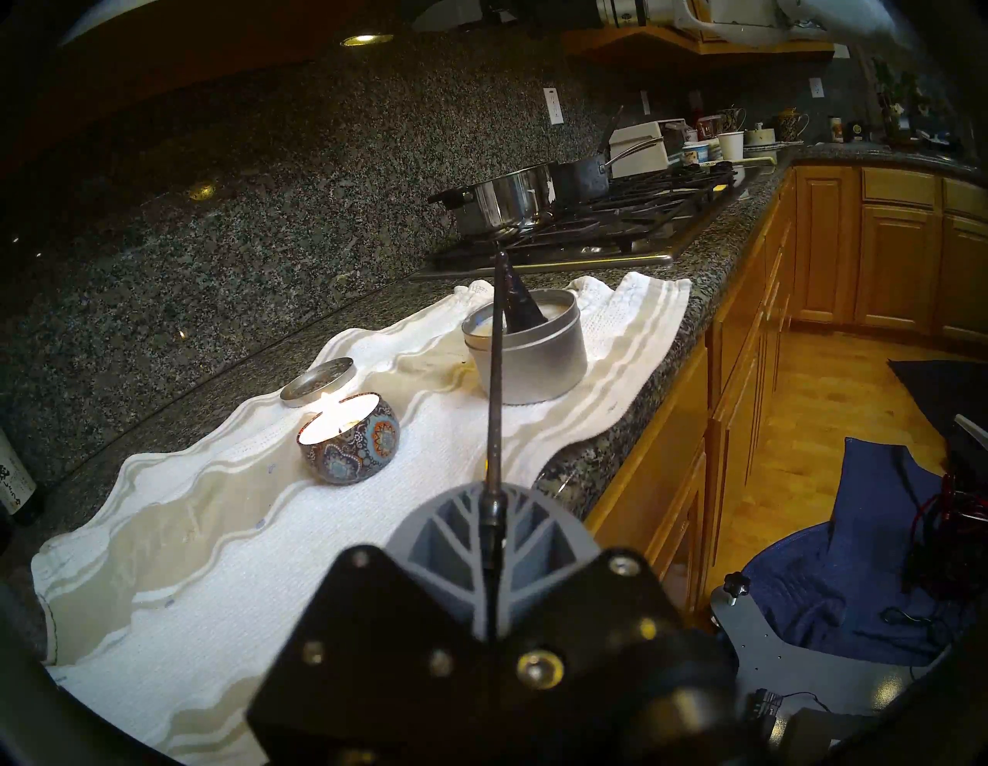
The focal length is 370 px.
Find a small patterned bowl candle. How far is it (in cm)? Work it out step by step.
Location: (348, 443)
Opposite edges: (313, 470), (391, 408)
Size in pixels = √((391 − 313)² + (470 − 408)²) = 100 px
True size ≈ 5.8 cm
Distance = focal length × true size ÷ size in pixels = 370 × 5.8 ÷ 100 = 21.5 cm
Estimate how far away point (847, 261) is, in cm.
136.8
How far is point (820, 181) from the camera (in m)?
1.268
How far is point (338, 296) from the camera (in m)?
0.709
